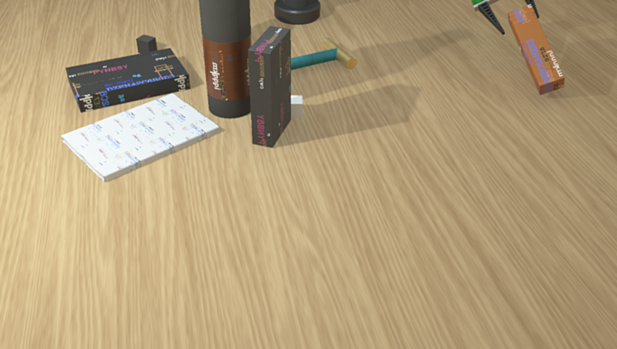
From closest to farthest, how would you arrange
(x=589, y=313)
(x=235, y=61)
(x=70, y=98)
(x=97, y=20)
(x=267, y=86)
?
(x=589, y=313) < (x=267, y=86) < (x=235, y=61) < (x=70, y=98) < (x=97, y=20)

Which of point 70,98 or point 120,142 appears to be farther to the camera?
point 70,98

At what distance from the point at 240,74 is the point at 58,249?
0.44 meters

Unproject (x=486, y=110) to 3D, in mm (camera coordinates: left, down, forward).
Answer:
(-345, -125, 1259)

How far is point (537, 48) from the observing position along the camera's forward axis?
1287 millimetres

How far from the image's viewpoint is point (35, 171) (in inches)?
42.64

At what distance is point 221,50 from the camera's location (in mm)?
1136

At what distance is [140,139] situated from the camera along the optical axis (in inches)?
44.86

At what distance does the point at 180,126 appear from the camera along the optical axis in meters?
1.18

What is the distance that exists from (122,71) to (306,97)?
37.0cm

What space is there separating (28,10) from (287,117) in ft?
2.72

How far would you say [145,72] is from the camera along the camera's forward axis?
1.29 meters

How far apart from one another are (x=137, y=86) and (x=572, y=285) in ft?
2.77

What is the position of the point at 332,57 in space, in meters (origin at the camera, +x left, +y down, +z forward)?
(-0.051, -0.253, 1.396)

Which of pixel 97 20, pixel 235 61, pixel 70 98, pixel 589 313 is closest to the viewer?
pixel 589 313

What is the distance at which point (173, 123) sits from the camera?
118.4cm

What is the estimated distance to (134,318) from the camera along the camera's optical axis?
2.746 feet

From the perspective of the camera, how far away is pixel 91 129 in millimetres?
1165

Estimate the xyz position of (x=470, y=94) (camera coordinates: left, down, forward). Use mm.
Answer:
(-326, -162, 1307)

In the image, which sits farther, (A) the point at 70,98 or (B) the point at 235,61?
(A) the point at 70,98

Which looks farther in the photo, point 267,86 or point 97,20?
point 97,20

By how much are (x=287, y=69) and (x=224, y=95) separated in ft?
0.45

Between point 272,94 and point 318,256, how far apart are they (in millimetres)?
304
